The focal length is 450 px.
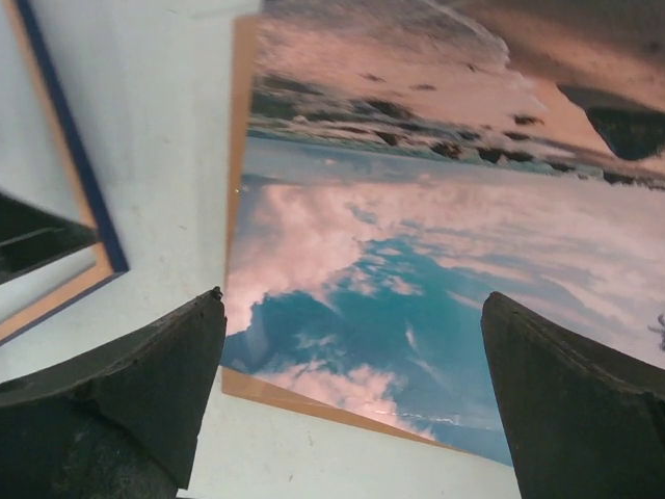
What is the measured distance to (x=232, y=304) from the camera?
372mm

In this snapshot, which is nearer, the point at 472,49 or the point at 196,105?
the point at 472,49

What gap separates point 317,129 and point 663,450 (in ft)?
0.98

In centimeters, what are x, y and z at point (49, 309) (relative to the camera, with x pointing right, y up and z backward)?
(-27.5, -5.8, -44.7)

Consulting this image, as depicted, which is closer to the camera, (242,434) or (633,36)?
(633,36)

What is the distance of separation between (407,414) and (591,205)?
18.4 centimetres

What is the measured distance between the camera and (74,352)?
0.46 metres

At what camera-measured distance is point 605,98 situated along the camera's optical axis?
0.25 metres

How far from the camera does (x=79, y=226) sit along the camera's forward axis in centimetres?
36.1

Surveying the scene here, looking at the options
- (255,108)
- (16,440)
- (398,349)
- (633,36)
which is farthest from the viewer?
(255,108)

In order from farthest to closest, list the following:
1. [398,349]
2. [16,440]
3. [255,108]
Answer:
[255,108] > [398,349] > [16,440]

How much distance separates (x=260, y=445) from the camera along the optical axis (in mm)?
374

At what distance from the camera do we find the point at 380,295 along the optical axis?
1.039ft

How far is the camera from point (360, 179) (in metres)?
0.32

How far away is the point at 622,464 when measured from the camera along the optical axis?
0.07 metres

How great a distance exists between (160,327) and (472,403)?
24.4 centimetres

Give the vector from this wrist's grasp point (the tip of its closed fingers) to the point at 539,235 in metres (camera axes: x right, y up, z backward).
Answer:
(0.122, 0.026, -0.121)

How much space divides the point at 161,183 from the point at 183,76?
0.09 meters

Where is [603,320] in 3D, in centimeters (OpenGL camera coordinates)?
(16.2, -4.3, -25.8)

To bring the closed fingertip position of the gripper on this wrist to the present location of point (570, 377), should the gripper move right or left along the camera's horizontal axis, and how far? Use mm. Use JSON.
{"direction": "right", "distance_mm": 41}

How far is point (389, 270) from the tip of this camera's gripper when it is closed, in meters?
0.17

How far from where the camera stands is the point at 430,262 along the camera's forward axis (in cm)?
30.0

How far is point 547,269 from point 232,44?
0.942 ft

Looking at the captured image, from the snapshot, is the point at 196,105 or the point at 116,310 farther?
the point at 116,310

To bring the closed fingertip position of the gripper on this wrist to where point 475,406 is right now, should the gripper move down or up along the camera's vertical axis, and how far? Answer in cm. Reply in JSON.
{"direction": "down", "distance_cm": 8.8}

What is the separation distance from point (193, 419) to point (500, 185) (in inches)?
9.00

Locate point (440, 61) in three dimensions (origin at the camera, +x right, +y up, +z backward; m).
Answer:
(0.070, 0.122, -0.288)
